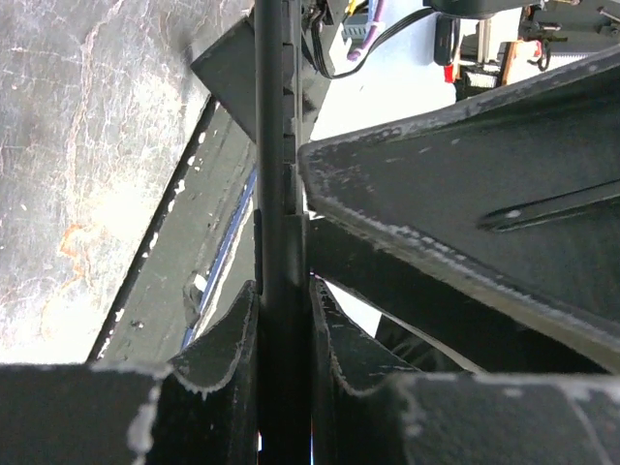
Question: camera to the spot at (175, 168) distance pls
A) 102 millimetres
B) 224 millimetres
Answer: B

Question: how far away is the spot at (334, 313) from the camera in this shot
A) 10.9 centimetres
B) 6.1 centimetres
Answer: A

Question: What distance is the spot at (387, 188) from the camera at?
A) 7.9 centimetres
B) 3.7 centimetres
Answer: A

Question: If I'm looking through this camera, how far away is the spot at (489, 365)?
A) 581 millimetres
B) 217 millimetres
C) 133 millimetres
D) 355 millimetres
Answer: C

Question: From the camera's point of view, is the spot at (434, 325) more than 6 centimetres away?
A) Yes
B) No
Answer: A

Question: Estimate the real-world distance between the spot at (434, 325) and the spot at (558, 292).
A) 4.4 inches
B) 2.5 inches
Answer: B

